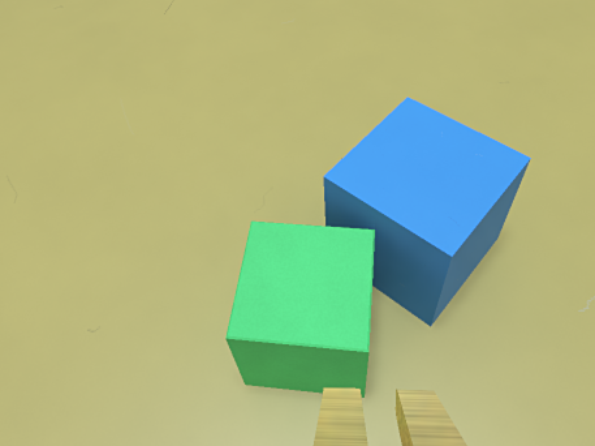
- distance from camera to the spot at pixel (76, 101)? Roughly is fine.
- It's roughly 31 centimeters from the lens.
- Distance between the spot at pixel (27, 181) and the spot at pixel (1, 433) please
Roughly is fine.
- Approximately 13 centimeters.
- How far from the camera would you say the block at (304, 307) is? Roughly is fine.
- It's roughly 18 centimeters from the lens.
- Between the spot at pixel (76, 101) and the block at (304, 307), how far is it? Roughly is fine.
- Best guess: 21 centimeters.
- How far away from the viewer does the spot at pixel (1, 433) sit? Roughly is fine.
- 21 centimeters, roughly.
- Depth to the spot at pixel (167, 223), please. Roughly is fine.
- Maybe 26 centimeters.
